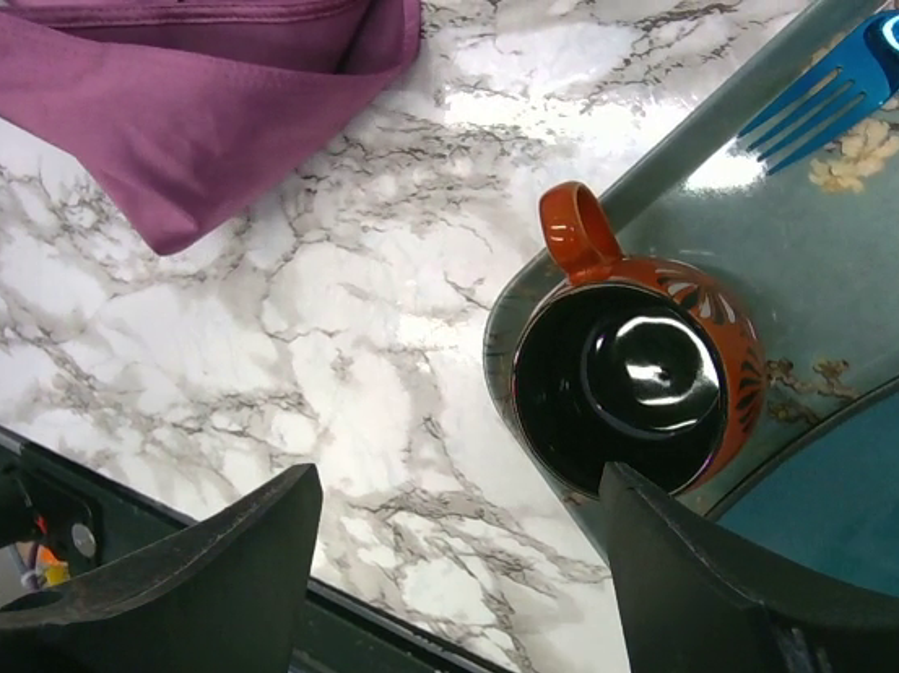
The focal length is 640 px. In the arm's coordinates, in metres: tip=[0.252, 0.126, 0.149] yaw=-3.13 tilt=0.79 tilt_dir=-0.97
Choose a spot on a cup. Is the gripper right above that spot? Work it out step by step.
Cup: pixel (639, 361)
Going straight down, the gripper lands at: (608, 383)
Offset right in the picture ≈ 0.010 m
Offset up in the picture ≈ 0.008 m
Picture right, in the arm's axes = (cos(yaw), sin(yaw)) = (cos(-3.13), sin(-3.13)) = (-1.000, -0.012)
Picture up, in the arm's axes = (-sin(yaw), cos(yaw)) = (0.012, -1.000)
Move = offset right × picture right + offset up × picture up = 0.010 × (-1.000, -0.012) + 0.008 × (0.012, -1.000) = (-0.010, -0.008) m
New position = tip + move = (0.252, 0.126) + (-0.010, -0.008) = (0.242, 0.118) m
Distance to move = √((-0.010)² + (-0.008)²) = 0.013 m
Lined up (within 0.02 m)? 0.013 < 0.02, so yes
